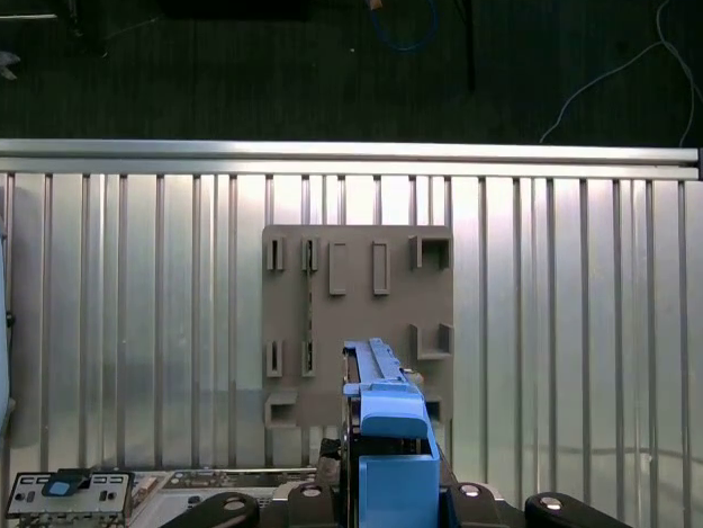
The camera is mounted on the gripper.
Query: Which of the spot at pixel (x=600, y=113) and the spot at pixel (x=225, y=385) is the camera farther from?
Result: the spot at pixel (x=600, y=113)
Query: How far does the spot at pixel (x=665, y=286) lie from the point of view of this shot?
Result: 511 mm
Query: does the spot at pixel (x=65, y=209) sit closer to the lens than the spot at pixel (x=108, y=57) does
Yes or no?
Result: yes
Query: please estimate depth for the spot at pixel (x=237, y=372)
Result: 482 mm
Query: What is the distance between the camera and the spot at pixel (x=212, y=35)?
Result: 1306 mm
